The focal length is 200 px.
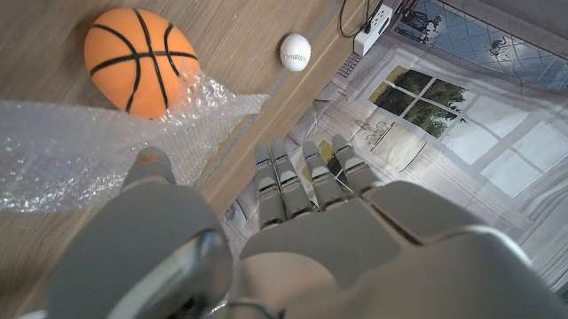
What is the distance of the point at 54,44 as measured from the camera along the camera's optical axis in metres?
0.214

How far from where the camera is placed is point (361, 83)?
71.2cm

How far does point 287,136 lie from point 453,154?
1.757 feet

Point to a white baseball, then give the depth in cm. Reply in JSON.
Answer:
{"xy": [295, 51], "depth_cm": 45.0}

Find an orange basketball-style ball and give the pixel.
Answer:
[142,58]

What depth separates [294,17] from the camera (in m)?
0.445

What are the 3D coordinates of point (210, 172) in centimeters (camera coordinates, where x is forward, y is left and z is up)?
(56.5, 19.7, -2.1)

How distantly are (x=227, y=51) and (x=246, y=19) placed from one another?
0.205 ft

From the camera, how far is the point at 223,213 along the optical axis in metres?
0.815

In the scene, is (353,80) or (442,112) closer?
(442,112)

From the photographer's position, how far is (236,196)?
2.626 feet

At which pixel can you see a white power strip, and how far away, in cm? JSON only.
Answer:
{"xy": [373, 26], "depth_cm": 68.1}

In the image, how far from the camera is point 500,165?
21.45 inches

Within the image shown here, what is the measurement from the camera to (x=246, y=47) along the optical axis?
0.399 m

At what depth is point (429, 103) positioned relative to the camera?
1.968 feet

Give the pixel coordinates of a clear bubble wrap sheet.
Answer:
(80,155)

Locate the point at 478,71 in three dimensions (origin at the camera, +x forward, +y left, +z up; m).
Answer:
(0.591, -0.595, 0.256)

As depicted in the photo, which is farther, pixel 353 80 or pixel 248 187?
pixel 248 187

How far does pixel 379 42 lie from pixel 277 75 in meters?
0.468

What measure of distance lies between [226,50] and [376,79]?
0.551 meters

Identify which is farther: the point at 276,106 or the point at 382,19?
the point at 382,19
